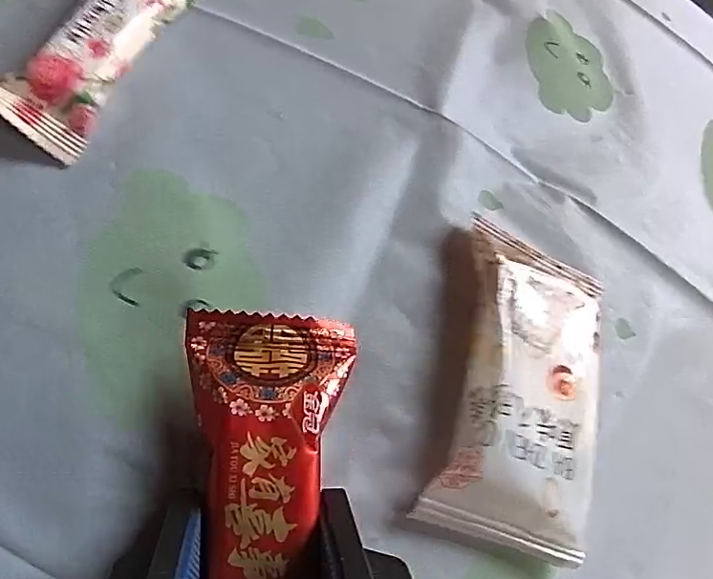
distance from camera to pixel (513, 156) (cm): 19.2
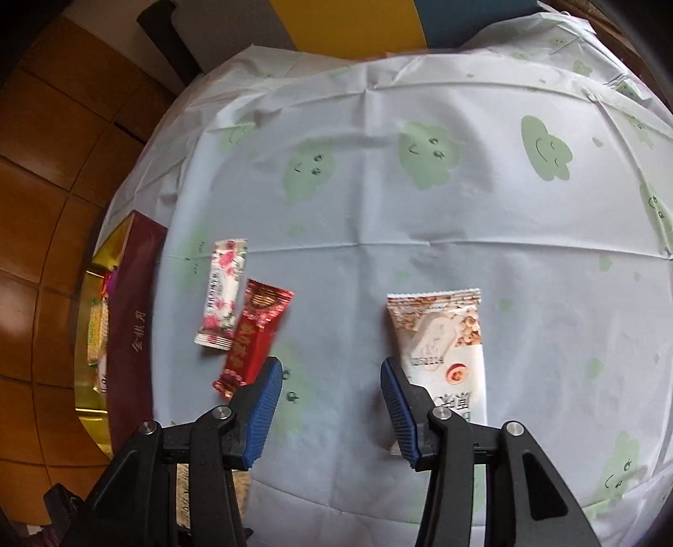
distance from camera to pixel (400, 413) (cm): 8.4
